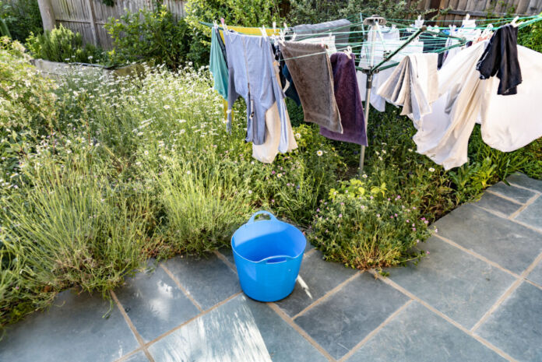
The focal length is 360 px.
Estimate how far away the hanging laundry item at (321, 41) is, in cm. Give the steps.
Edge pixels: (299, 41), (335, 36)
Actual size ≈ 28.3 cm
Size in the image = √((335 − 299)² + (41 − 36)²) = 36 px
Depth = focal length × actual size ÷ size in the image = 360 × 28.3 ÷ 36 = 283.0 cm
